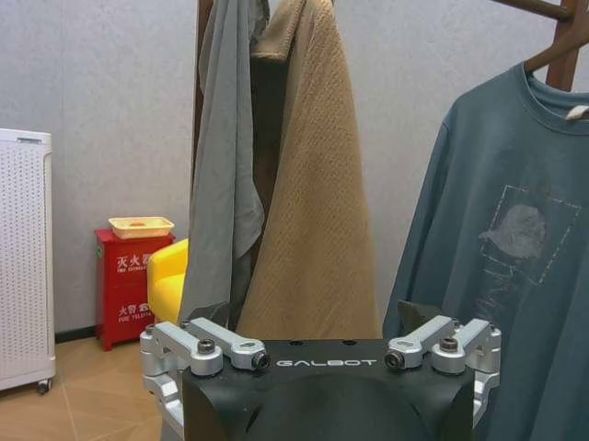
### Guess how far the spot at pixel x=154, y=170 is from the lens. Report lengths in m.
About 1.93 meters

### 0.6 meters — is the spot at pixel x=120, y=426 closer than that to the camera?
No

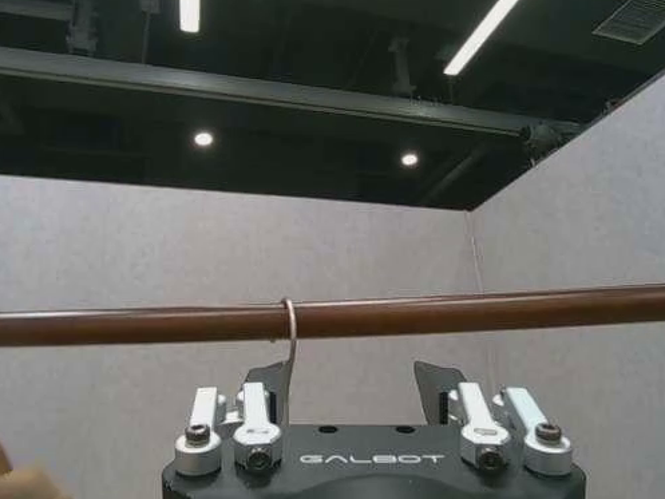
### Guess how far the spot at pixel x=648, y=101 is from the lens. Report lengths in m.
About 1.37 meters

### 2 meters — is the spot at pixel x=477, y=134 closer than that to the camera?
No

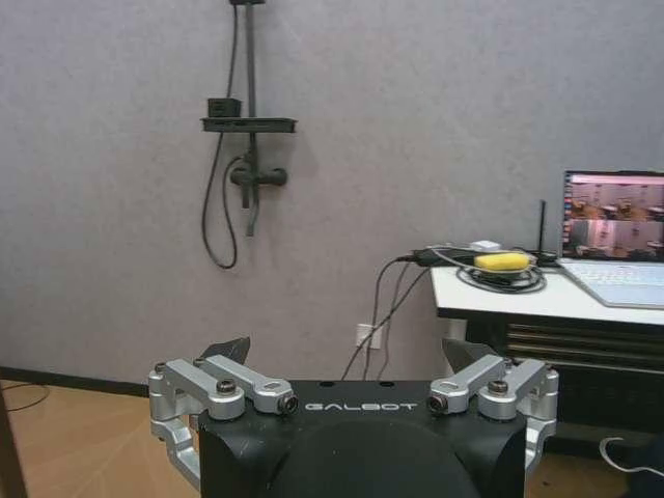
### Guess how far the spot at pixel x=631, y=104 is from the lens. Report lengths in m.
About 1.12 meters

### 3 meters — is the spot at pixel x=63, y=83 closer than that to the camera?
Yes

